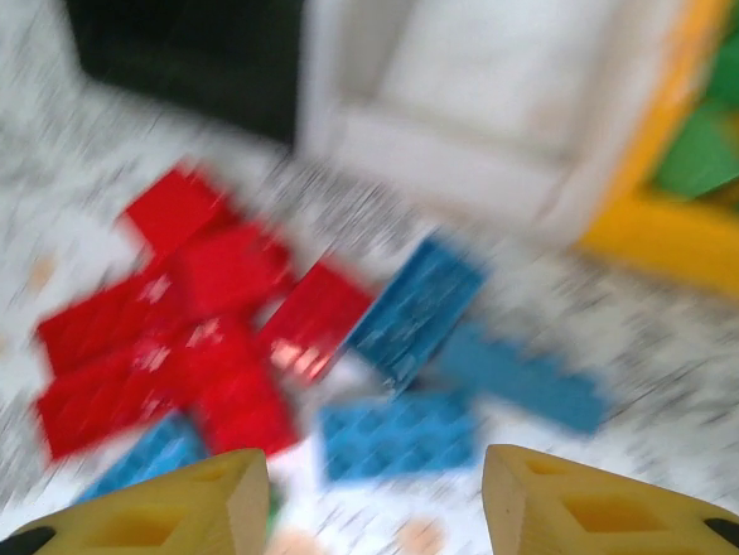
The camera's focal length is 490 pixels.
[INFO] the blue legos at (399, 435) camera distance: 194 mm
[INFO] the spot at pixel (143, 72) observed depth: 223 mm
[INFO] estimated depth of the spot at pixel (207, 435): 208 mm
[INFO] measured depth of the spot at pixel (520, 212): 194 mm
